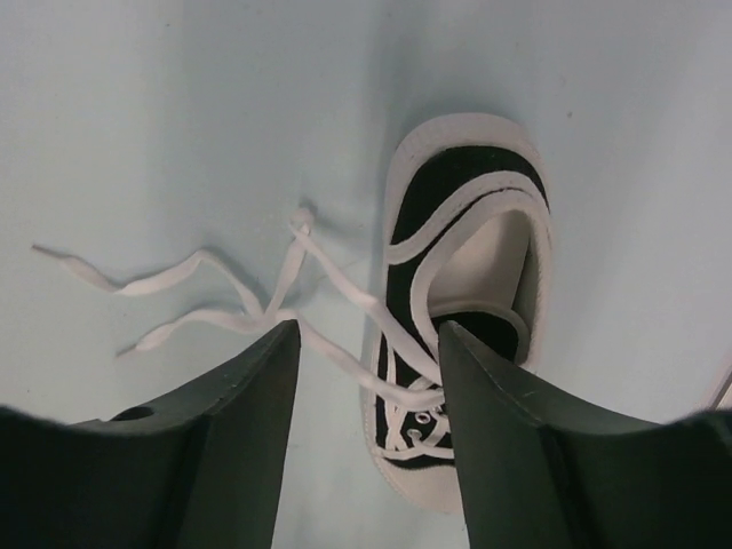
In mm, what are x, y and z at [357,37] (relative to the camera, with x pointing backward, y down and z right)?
(-209, -113, -6)

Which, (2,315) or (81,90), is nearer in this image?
(81,90)

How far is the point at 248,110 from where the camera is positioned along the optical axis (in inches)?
8.78

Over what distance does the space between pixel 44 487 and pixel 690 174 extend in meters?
0.29

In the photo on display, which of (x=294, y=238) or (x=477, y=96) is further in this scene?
(x=294, y=238)

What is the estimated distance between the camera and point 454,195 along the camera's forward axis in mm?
175

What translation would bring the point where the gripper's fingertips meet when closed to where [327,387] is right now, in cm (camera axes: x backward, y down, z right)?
(-14.6, 5.6, -2.7)

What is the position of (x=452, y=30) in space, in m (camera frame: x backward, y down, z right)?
(-0.207, -0.115, 0.038)

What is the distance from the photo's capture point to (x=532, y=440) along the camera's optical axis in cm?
6.3

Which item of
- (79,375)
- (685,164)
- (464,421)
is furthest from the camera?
(79,375)

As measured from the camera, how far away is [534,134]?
8.92 inches

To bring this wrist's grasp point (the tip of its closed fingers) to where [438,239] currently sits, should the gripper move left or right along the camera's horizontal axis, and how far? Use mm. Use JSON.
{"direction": "right", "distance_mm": 28}

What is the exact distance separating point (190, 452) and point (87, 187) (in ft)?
0.77

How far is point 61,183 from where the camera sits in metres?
0.24

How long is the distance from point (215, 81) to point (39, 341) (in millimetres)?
204

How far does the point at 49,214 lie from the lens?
0.811 feet

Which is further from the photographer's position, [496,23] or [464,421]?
[496,23]

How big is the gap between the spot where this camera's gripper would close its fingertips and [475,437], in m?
0.06

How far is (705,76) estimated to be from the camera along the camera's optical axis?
0.704 ft

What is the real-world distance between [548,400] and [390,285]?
0.415ft

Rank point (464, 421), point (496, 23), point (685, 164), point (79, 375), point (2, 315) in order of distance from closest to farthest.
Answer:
1. point (464, 421)
2. point (496, 23)
3. point (685, 164)
4. point (2, 315)
5. point (79, 375)

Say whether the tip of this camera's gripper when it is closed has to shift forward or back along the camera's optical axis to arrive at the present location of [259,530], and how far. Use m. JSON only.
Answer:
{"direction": "back", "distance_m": 0.055}

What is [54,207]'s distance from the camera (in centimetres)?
24.5

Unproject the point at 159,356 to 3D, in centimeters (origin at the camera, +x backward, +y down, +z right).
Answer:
(-28.7, 5.1, -13.7)

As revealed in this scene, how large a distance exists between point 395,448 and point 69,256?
0.22 metres

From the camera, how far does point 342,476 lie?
33.1 cm

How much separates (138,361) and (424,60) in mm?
250
